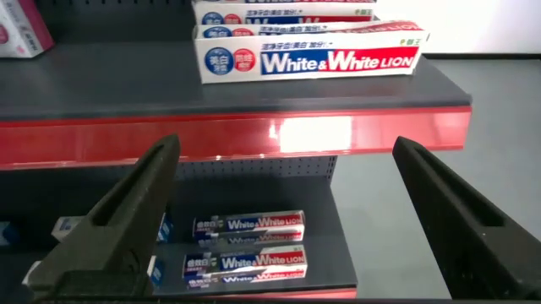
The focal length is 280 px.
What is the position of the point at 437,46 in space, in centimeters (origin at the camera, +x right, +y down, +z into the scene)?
(142.1, -89.4, 231.0)

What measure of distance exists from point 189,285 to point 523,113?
2.412 m

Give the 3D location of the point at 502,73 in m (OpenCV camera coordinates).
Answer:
(1.892, -0.638, 2.214)

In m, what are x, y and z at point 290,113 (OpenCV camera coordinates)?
(0.018, -0.033, 0.238)

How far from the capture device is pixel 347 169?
1.486 metres

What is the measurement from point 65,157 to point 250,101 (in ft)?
0.545

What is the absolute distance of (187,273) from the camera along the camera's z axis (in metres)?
0.500

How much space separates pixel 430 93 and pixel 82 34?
16.85 inches

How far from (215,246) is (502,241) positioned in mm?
554

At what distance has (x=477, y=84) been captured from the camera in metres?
2.124

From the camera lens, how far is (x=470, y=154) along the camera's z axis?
159.6cm

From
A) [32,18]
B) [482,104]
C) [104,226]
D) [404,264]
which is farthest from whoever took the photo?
[482,104]

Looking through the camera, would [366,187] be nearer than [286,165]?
No

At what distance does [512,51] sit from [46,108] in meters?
3.232

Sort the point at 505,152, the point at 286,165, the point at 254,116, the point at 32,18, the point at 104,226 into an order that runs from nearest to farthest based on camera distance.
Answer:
1. the point at 104,226
2. the point at 254,116
3. the point at 32,18
4. the point at 286,165
5. the point at 505,152

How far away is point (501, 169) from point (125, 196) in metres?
1.981

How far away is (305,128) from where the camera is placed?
0.242 meters

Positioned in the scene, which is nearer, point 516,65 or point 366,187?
point 366,187

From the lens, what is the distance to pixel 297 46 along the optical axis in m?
0.251

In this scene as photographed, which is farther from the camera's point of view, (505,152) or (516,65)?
(516,65)

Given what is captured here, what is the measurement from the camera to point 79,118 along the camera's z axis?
0.232 m

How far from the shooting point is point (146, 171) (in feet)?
0.319

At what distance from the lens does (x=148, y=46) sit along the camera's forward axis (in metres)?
0.340
